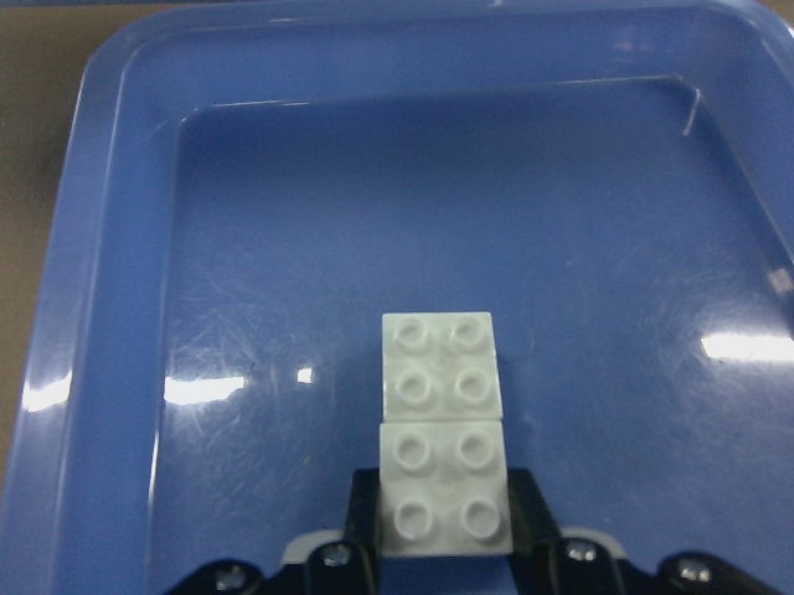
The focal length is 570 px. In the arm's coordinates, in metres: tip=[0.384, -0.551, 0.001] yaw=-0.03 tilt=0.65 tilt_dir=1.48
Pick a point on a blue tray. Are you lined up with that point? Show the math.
Blue tray: pixel (290, 172)
Going straight down, the gripper lands at: (443, 509)
Offset right in the picture ≈ -0.053 m
Offset up in the picture ≈ 0.122 m
Picture right, in the arm's axes = (cos(yaw), sin(yaw)) = (cos(-0.03), sin(-0.03)) = (1.000, -0.030)
Picture up, in the arm's axes = (-sin(yaw), cos(yaw)) = (0.030, 1.000)
Move = offset right × picture right + offset up × picture up = -0.053 × (1.000, -0.030) + 0.122 × (0.030, 1.000) = (-0.049, 0.124) m
Target = tip + move = (0.384, -0.551) + (-0.049, 0.124) = (0.335, -0.427) m
Length of the move = √((-0.049)² + 0.124²) = 0.133 m
Lined up (within 0.02 m)? 0.133 ≥ 0.02, so no
